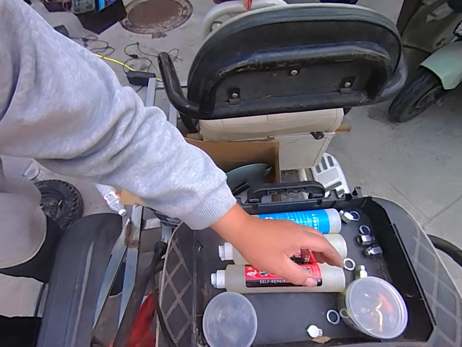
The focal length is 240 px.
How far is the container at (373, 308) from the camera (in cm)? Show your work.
Opposite edges: (339, 311), (407, 311)
Real size: about 11.0 cm
Size in the image = 407 - 339 = 68 px
Depth = focal length * real size / size in the image = 240 * 11.0 / 68 = 38.8 cm
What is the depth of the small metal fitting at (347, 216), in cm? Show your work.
Opposite edges: (340, 210), (350, 222)
Real size: about 3.1 cm
Size in the image = sqrt((350 - 340)^2 + (222 - 210)^2) = 16 px
Depth = focal length * real size / size in the image = 240 * 3.1 / 16 = 46.5 cm
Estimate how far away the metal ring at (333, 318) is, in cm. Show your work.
Opposite edges: (333, 309), (333, 324)
Real size: about 2.6 cm
Size in the image = 324 - 309 = 15 px
Depth = focal length * real size / size in the image = 240 * 2.6 / 15 = 41.6 cm
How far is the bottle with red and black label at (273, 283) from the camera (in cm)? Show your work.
Opposite edges: (210, 279), (345, 278)
Real size: about 23.7 cm
Size in the image = sqrt((345 - 210)^2 + (279 - 278)^2) = 135 px
Depth = focal length * real size / size in the image = 240 * 23.7 / 135 = 42.1 cm
